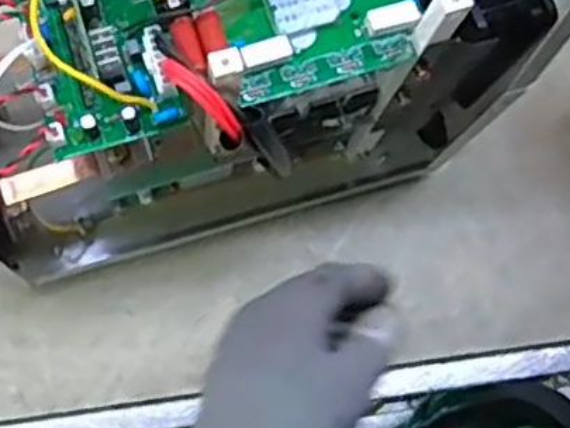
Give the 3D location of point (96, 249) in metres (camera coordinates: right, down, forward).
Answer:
(-0.122, 0.023, 0.518)

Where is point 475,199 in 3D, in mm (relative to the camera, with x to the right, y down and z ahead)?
(127, -12, 572)

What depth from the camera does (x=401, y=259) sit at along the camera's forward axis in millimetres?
548

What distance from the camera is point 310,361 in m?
0.372

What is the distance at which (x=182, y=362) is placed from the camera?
521 mm

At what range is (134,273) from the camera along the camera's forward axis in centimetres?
52.7

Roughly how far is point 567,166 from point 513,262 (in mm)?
77

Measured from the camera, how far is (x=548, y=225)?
573 millimetres

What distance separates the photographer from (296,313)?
386 mm

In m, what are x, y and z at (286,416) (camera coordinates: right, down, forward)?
(-0.001, 0.084, 0.357)

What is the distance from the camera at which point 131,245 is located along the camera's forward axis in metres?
0.525

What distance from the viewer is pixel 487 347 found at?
1.767ft

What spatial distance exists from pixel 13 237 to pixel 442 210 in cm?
28.4

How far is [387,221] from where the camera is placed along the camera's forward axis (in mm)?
552
